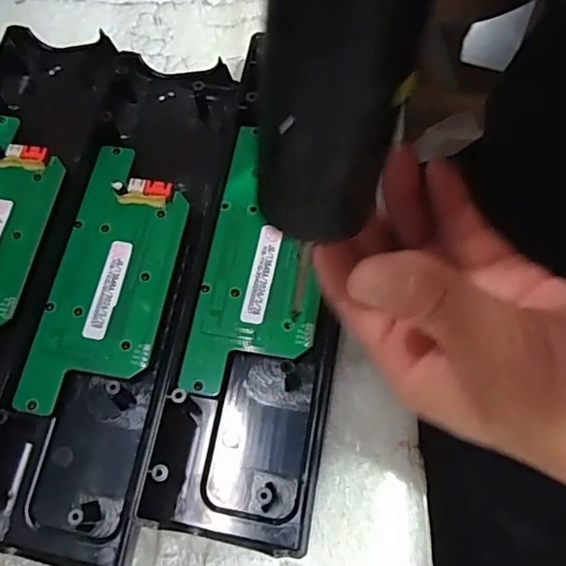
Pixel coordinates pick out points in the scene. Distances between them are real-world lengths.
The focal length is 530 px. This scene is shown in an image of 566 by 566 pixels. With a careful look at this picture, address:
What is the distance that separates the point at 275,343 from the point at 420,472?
81mm

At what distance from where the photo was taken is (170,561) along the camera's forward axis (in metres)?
0.208

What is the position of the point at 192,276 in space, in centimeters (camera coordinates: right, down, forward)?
(-4.3, -0.3, 24.9)

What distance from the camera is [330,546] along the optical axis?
20.9cm

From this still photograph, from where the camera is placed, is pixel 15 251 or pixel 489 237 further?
pixel 15 251

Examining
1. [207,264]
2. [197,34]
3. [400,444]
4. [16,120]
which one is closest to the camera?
[400,444]

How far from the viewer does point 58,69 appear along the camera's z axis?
305 millimetres

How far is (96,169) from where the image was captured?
26.8cm

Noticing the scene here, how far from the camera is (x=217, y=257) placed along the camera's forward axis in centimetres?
25.1

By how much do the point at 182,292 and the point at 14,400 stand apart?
0.087 meters

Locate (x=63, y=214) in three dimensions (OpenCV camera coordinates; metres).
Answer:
(-0.109, -0.034, 0.259)

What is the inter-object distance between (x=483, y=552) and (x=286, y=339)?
0.191m

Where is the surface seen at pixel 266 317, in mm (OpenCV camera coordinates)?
(-8, 16, 238)

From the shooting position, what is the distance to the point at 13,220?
258 millimetres

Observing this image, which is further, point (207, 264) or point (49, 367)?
point (207, 264)

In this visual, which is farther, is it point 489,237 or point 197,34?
point 197,34

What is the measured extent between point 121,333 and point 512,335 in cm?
16.1

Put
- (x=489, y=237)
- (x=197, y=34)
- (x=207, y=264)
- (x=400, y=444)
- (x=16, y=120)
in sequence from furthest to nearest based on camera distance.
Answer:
(x=197, y=34) → (x=16, y=120) → (x=207, y=264) → (x=400, y=444) → (x=489, y=237)

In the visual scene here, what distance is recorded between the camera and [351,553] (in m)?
0.209

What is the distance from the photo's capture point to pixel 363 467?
0.221 meters

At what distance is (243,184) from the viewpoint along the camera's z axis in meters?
0.265

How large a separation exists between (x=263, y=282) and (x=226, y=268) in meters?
0.019

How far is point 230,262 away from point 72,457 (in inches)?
4.36
